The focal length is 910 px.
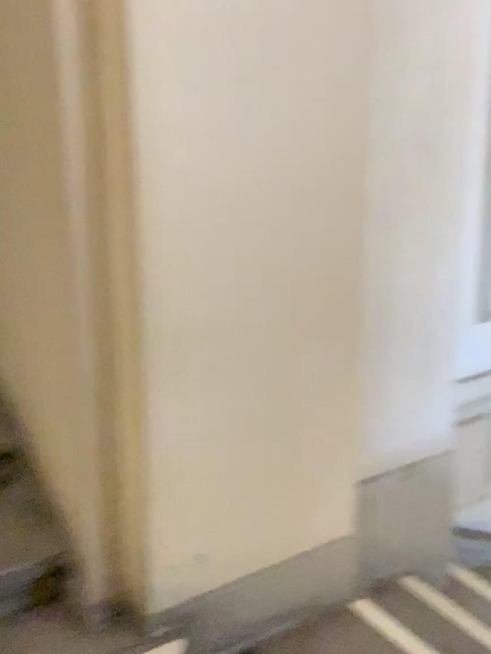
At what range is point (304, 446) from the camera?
2.11 meters

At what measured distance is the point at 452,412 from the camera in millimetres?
3040

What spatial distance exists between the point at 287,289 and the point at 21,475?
846mm

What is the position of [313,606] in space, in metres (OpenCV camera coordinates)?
(0.17, 0.68, 2.29)

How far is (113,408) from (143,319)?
8.0 inches

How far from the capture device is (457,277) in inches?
102

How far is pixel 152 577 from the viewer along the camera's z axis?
198 centimetres

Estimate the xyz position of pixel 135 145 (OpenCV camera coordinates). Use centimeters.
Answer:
(-20, -33, 165)

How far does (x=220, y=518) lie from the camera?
204 cm

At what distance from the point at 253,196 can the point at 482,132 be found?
1.23 m

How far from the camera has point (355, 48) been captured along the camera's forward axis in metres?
1.94

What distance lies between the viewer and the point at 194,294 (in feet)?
5.98

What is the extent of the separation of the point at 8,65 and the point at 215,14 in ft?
1.48

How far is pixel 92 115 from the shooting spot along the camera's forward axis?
1.64 metres

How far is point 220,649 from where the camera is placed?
6.99 ft

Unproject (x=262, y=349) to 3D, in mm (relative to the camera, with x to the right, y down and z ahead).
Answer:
(36, 47, 1964)

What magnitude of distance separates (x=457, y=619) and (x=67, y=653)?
1.10 metres
